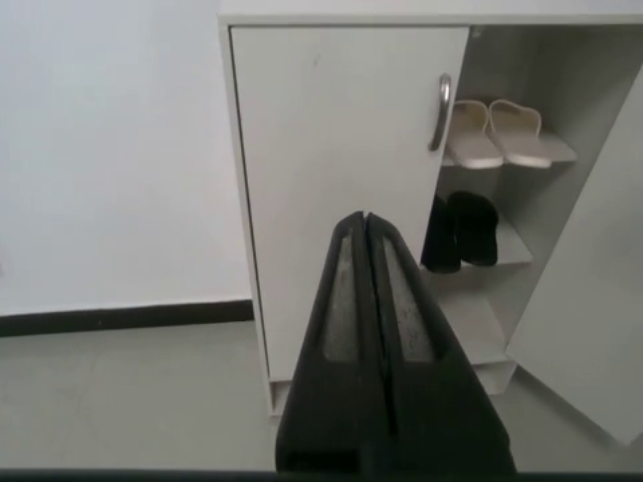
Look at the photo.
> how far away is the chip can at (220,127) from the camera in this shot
chip can not visible
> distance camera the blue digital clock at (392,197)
can't see any blue digital clock
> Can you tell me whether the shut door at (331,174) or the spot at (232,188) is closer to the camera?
the shut door at (331,174)
